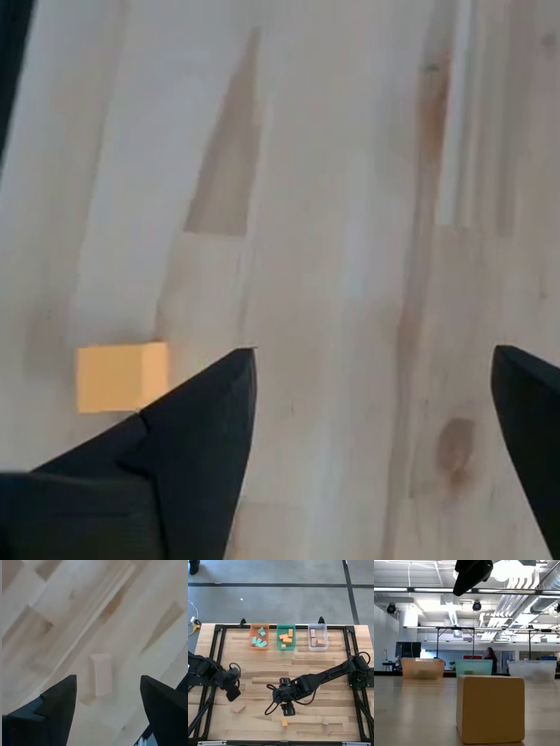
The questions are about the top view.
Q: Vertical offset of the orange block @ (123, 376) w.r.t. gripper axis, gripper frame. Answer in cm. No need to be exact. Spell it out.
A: Six centimetres down.
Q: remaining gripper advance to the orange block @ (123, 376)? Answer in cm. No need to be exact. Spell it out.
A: Ten centimetres.
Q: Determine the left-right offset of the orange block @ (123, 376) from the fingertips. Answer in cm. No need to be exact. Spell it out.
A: Ten centimetres to the left.
